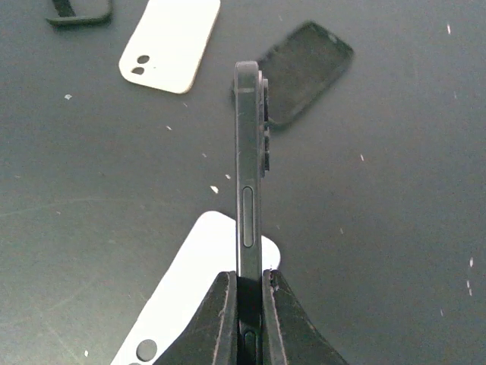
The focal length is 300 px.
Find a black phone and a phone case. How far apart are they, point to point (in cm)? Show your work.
Black phone: pixel (92, 13), depth ≈ 33.9 cm
Phone case: pixel (161, 58), depth ≈ 32.4 cm
Gap in the image plane ≈ 10.3 cm
Depth gap = 33.9 - 32.4 = 1.5 cm
Straight-line distance = sqrt(gap in the image plane^2 + depth gap^2) = sqrt(10.3^2 + 1.5^2) = 10.4 cm
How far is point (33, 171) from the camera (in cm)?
26.9
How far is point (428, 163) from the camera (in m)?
0.305
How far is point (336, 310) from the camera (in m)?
0.244
